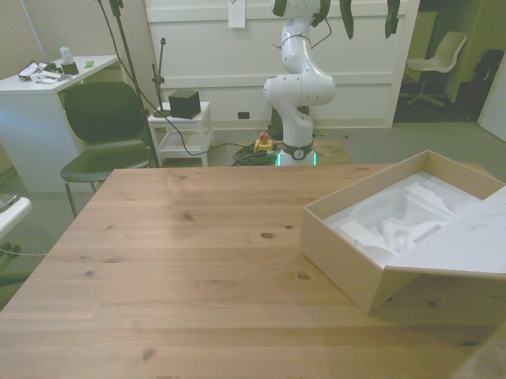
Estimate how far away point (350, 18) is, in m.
0.661
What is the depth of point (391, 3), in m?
0.664
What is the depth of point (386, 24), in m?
0.685
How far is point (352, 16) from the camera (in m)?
0.660
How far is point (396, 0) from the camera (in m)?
0.663
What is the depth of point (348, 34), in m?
0.676
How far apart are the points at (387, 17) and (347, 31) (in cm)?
9.3
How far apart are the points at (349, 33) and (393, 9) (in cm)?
10.6
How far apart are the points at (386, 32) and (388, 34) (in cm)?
1.2
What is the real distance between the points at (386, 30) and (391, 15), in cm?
3.0
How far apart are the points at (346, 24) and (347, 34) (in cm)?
1.9
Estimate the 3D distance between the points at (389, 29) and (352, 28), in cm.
8.4
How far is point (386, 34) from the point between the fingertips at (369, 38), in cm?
4.0
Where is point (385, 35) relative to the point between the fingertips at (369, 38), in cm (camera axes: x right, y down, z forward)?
3.8, -1.1, 0.7
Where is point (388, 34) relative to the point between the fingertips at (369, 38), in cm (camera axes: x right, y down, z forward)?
4.0, -0.6, -0.5
